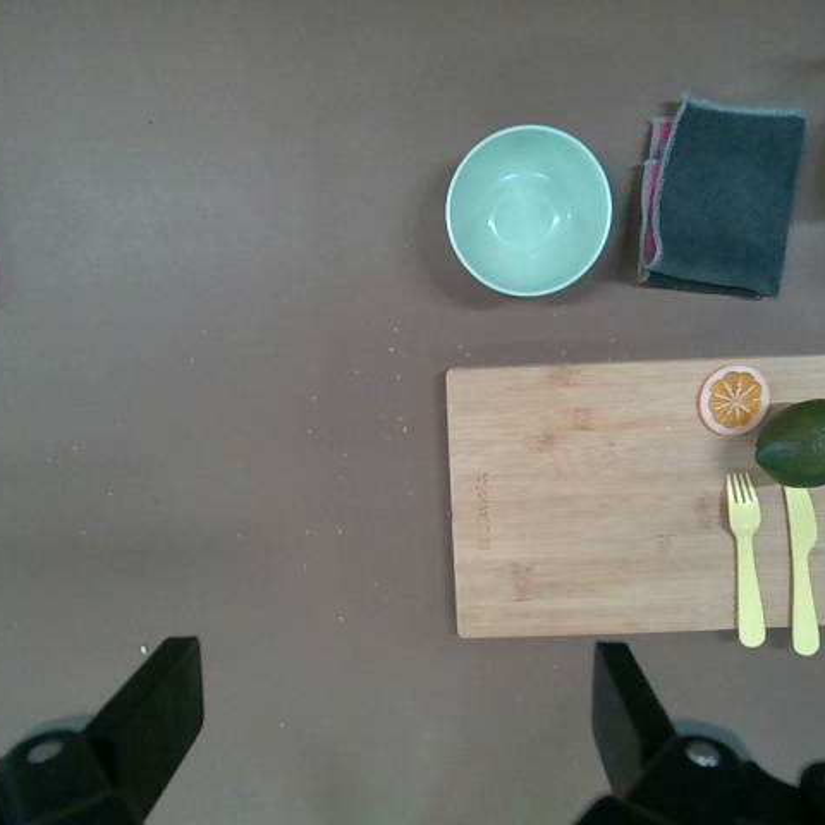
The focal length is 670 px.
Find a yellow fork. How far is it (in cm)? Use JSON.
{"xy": [743, 502], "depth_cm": 54.8}
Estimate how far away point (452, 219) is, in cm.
49.0
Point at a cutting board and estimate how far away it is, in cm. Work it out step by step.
Position in the image: (590, 531)
Edge pixels: (647, 361), (658, 631)
Size in the image = sqrt((658 - 647)^2 + (631 - 361)^2) = 270 px
Physical size ≈ 23.8 cm
Distance = focal length * physical size / size in the image = 670 * 23.8 / 270 = 59.1 cm
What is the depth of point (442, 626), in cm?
60.1
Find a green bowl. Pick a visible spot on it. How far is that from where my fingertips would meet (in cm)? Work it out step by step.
Where the fingertips would meet: pixel (403, 657), depth ≈ 16.4 cm
Green bowl: pixel (530, 193), depth ≈ 51.3 cm
Ahead = object depth - fingertip depth = 51.3 - 16.4 = 34.9 cm
Right of the fingertips ≈ 7.5 cm
Down from the fingertips ≈ -23.1 cm
Total distance = sqrt(ahead^2 + right^2 + down^2) = sqrt(34.9^2 + 7.5^2 + (-23.1)^2) = 42.5 cm
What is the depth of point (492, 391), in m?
0.55
